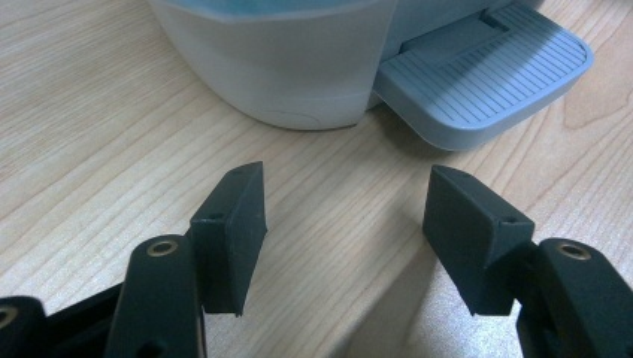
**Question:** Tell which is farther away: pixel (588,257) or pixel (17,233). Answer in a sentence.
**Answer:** Measured from the camera, the farther of pixel (588,257) and pixel (17,233) is pixel (17,233).

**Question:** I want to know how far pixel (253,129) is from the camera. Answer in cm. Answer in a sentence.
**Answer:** Looking through the camera, pixel (253,129) is about 12.4 cm away.

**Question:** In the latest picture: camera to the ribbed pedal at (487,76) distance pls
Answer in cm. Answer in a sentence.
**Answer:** The depth of the ribbed pedal at (487,76) is 9.9 cm.

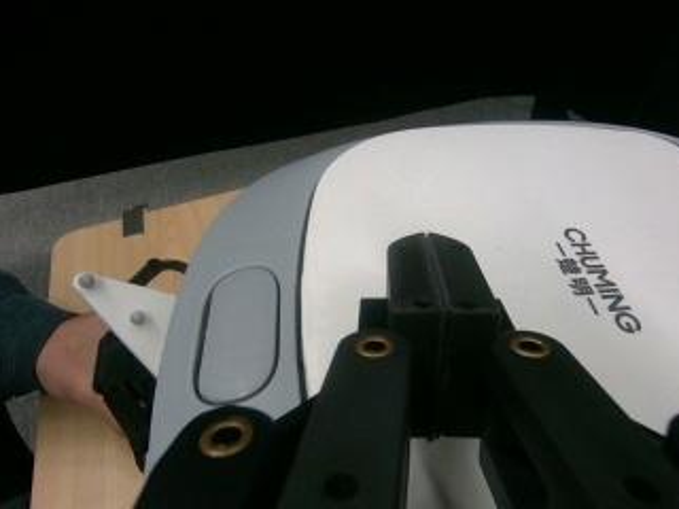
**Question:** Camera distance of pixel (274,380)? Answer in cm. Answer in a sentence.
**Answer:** The estimated depth of pixel (274,380) from the camera is 11.0 cm.

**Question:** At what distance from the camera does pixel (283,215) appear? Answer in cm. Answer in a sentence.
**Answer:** From the viewpoint of this photo, pixel (283,215) is 15.3 cm away.

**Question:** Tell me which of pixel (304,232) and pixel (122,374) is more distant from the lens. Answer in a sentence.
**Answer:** Between pixel (304,232) and pixel (122,374), the one lying at greater depth is pixel (122,374).

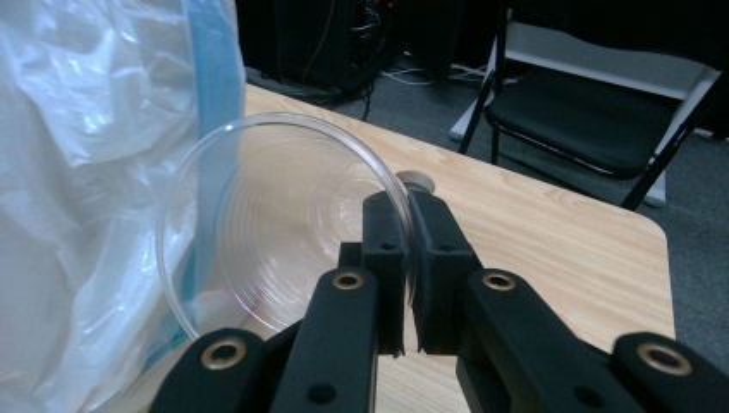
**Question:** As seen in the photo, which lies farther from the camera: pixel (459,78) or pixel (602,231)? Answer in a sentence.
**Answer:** Of the pair pixel (459,78) and pixel (602,231), the one farther out is pixel (459,78).

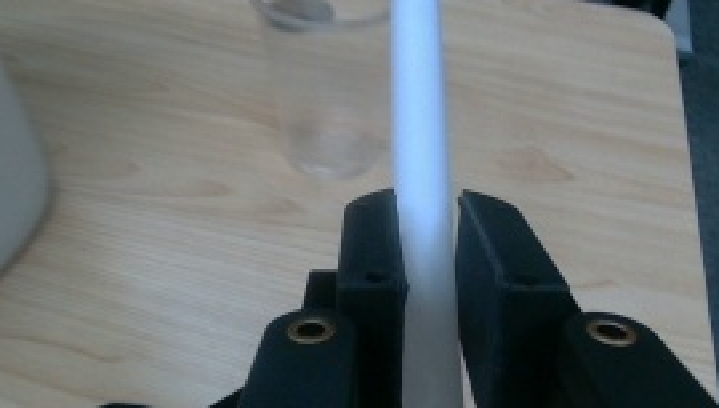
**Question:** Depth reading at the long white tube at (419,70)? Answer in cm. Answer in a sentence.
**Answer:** The camera is separated from the long white tube at (419,70) by 13.6 cm.

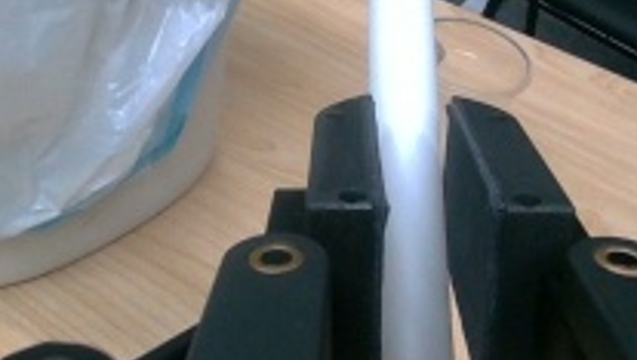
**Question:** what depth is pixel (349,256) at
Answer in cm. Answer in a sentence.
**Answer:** The z-distance from the camera to pixel (349,256) is 7.8 cm.

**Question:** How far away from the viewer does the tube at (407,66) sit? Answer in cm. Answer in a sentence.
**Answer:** The z-distance from the camera to the tube at (407,66) is 11.5 cm.

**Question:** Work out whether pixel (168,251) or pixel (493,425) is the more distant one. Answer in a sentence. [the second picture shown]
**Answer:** Ranking pixel (168,251) and pixel (493,425) by depth, the farther comes out as pixel (168,251).

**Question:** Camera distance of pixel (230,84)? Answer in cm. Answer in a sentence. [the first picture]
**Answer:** The scene depth at pixel (230,84) is 10.7 cm.

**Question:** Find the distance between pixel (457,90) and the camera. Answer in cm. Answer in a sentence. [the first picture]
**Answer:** Looking through the camera, pixel (457,90) is about 9.6 cm away.

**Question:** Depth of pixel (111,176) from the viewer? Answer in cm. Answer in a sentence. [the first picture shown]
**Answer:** The estimated depth of pixel (111,176) from the camera is 11.3 cm.

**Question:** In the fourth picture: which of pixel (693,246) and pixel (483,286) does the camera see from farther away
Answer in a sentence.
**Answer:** Checking pixel (693,246) against pixel (483,286), the farther from the camera turns out to be pixel (693,246).

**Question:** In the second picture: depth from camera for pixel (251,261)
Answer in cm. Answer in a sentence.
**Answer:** The depth of pixel (251,261) is 13.9 cm.

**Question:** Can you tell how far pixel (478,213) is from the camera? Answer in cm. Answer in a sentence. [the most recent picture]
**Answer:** The z-distance from the camera to pixel (478,213) is 8.2 cm.

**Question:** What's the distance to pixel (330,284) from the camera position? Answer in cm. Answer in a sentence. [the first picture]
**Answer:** Pixel (330,284) appears at a camera distance of 9.7 cm.

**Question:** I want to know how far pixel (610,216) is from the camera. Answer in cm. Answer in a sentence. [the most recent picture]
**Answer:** The distance from the camera to pixel (610,216) is 42.3 cm.

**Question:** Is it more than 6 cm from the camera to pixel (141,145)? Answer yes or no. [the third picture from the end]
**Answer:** yes

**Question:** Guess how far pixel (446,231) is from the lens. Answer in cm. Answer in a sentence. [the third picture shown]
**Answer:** Pixel (446,231) appears at a camera distance of 8.5 cm.

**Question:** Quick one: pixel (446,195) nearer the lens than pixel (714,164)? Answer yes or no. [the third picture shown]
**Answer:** yes

